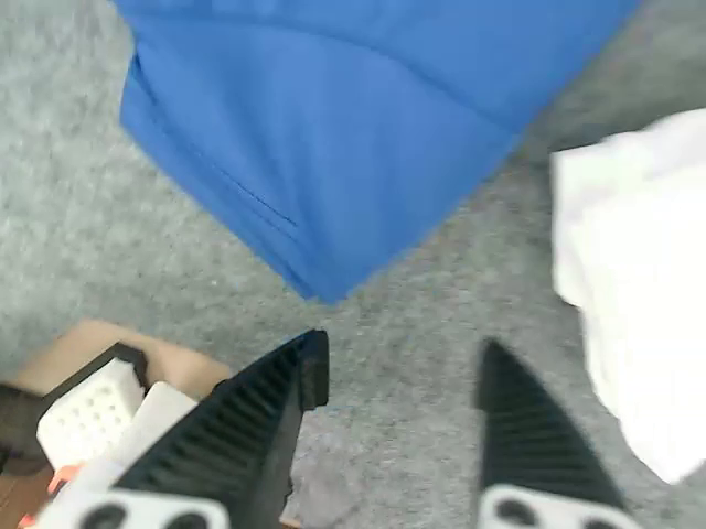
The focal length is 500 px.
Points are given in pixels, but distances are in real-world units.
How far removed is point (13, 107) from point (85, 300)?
0.087 meters

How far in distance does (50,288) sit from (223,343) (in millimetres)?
82

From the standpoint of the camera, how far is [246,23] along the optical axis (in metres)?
0.174

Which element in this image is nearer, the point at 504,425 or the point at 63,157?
the point at 504,425

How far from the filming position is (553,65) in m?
0.175

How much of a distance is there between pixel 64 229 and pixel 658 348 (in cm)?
25.2

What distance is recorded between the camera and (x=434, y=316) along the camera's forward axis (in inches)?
8.91

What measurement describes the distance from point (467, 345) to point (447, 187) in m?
0.078

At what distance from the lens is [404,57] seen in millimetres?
177

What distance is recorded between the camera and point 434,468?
0.870 feet

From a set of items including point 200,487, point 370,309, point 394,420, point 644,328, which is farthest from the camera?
point 394,420

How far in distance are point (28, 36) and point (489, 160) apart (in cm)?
17.6

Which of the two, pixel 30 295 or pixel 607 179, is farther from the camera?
pixel 30 295

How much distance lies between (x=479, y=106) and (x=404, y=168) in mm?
36

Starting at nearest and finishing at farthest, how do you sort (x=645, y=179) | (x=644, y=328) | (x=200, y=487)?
(x=200, y=487) → (x=645, y=179) → (x=644, y=328)

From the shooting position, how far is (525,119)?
0.185 metres

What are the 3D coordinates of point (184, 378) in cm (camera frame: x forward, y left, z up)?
(25.0, 8.9, -5.7)

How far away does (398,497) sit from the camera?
0.894 ft

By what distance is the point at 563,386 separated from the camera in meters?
0.242

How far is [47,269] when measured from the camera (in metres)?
0.224

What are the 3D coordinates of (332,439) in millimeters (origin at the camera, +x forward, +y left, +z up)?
(261, 16, -91)

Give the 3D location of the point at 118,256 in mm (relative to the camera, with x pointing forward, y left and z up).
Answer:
(220, 108, 4)
